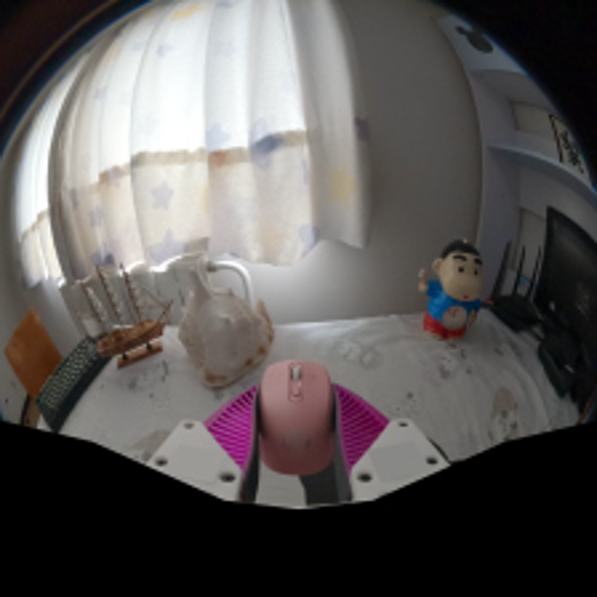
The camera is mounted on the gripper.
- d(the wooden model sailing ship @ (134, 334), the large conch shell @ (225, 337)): 23.8 centimeters.
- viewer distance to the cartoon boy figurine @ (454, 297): 40.3 centimeters.
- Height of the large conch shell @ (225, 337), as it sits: 16.2 centimeters.
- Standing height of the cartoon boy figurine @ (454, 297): 21.4 centimeters.
